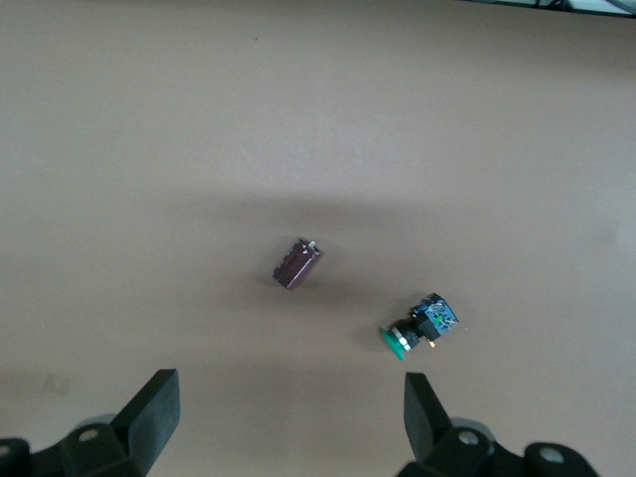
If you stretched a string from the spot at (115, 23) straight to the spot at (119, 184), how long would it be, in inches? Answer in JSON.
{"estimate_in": 6.4}

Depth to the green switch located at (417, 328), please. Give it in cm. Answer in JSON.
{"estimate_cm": 42.1}

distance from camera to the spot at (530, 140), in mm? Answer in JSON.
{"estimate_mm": 412}

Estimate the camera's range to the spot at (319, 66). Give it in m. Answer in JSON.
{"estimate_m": 0.397}

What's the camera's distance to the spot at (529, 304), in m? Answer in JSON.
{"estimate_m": 0.440}

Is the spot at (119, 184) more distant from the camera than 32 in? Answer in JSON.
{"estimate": false}

